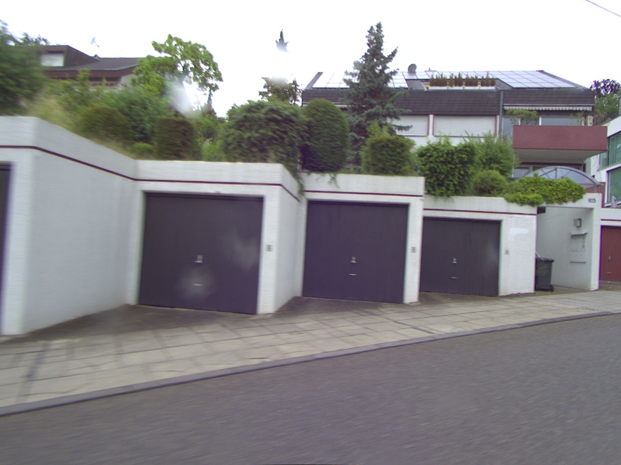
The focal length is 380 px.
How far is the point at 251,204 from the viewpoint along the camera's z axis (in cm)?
722

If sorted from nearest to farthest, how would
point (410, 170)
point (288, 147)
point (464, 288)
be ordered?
1. point (288, 147)
2. point (410, 170)
3. point (464, 288)

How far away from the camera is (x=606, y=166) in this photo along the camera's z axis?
110 ft

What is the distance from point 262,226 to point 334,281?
113 inches

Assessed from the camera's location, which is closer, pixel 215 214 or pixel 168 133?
pixel 215 214

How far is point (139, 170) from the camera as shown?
7.38 metres

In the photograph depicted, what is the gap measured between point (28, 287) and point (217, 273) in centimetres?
294

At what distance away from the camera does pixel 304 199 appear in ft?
30.3

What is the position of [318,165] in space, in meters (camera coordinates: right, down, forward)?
(0.20, -1.60, 9.47)

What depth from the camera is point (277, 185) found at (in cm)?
705

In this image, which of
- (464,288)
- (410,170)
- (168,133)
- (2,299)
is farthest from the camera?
(464,288)

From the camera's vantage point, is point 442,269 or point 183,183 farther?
point 442,269

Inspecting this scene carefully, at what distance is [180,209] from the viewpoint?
24.2 ft

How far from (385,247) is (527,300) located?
3.47m

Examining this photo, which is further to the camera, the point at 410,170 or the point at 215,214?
the point at 410,170

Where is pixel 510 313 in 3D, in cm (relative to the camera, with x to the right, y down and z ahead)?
(379, 148, 727)

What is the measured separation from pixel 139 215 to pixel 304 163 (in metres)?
4.20

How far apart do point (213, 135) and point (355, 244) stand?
13.8 feet

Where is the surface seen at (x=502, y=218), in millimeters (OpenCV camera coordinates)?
(5504, -391, 11037)

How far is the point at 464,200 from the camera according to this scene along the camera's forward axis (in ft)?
36.6

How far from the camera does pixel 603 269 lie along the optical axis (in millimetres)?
14915

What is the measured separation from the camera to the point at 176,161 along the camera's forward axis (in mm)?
7252

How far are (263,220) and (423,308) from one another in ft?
11.6
